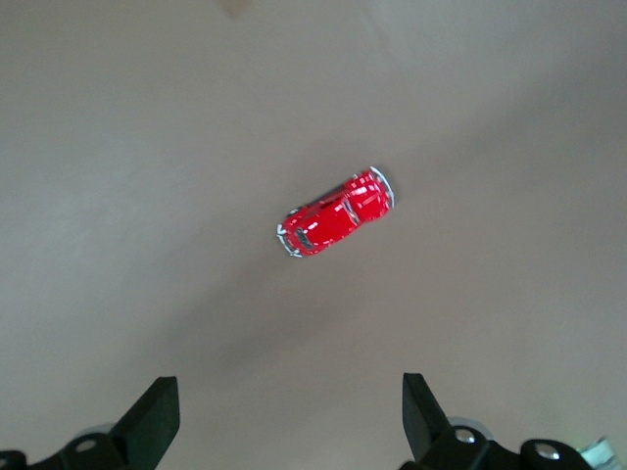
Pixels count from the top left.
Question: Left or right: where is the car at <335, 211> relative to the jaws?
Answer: right

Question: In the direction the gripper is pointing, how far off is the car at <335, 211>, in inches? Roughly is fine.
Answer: 7 in

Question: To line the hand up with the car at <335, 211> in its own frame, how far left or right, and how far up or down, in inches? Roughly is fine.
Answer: right: 1 in and up: 3 in

